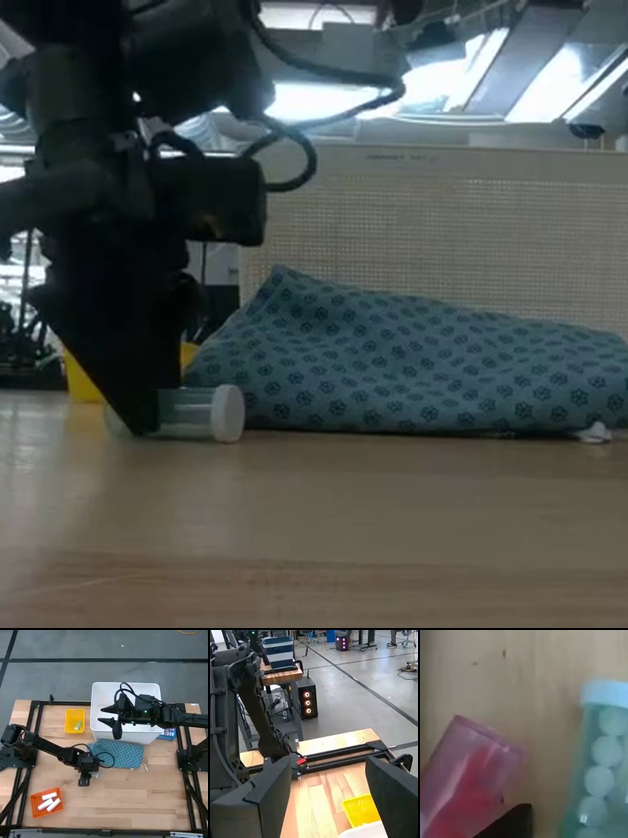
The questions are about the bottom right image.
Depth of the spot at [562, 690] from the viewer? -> Roughly 11.6 cm
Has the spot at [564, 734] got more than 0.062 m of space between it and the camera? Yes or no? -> Yes
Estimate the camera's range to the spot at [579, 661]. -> Roughly 11.8 cm
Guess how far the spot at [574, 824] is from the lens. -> Roughly 9.5 cm
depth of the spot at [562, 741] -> Roughly 11.5 cm
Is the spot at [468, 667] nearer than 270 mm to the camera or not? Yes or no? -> Yes
